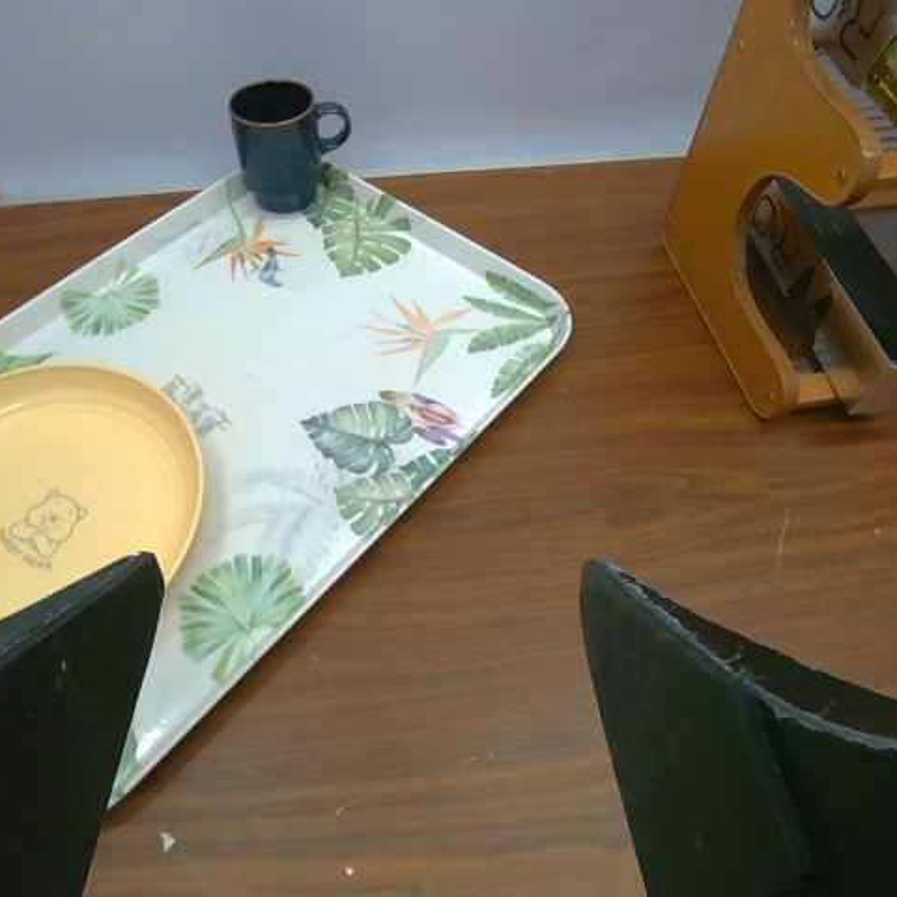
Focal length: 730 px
What's the actual width across the dark mug in inches? Around 2.8 inches across.
In this image, which is closer: the bare table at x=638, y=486 or the dark mug? The bare table is the nearer one.
Is the leaf-patterned tray or is the yellow plate the farther one from the camera? The farther one is the leaf-patterned tray.
